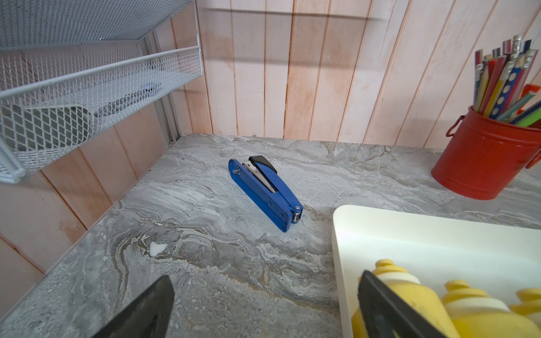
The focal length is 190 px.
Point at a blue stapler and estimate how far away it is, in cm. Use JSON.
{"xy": [265, 193], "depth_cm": 26.4}
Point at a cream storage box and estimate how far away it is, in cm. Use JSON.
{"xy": [410, 234], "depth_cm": 23.4}
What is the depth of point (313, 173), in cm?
35.0
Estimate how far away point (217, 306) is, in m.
0.186
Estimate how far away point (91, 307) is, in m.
0.185
